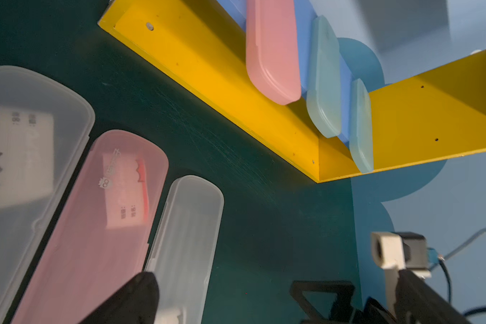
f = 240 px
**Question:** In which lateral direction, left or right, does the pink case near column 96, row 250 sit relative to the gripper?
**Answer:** Left.

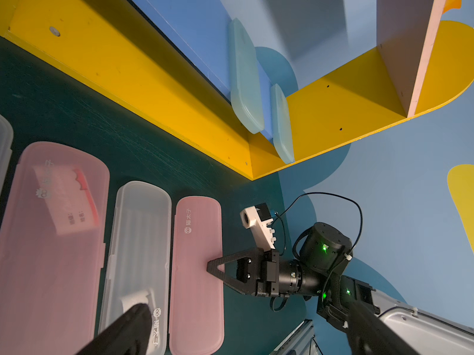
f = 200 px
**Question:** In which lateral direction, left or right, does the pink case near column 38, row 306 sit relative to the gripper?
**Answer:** Left.

